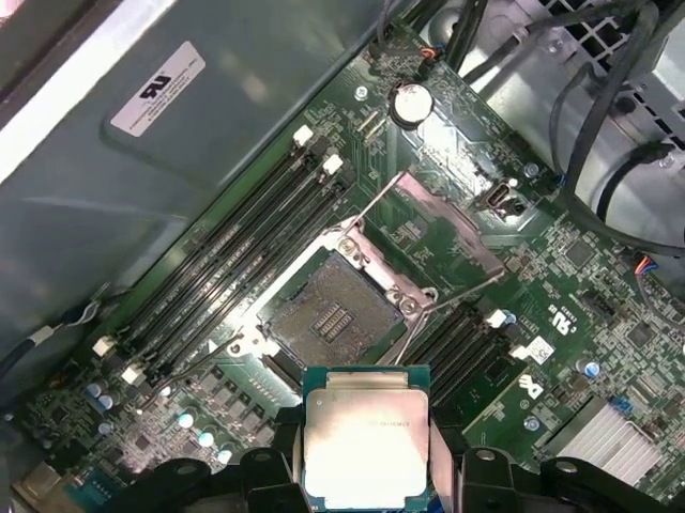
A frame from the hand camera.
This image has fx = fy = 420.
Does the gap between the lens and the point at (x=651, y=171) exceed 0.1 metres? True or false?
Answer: true
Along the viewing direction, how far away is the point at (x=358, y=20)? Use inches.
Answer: 7.8
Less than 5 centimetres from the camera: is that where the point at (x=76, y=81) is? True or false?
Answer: false
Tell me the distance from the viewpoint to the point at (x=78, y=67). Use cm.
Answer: 8.0
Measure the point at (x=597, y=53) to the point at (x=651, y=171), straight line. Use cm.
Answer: 7.5
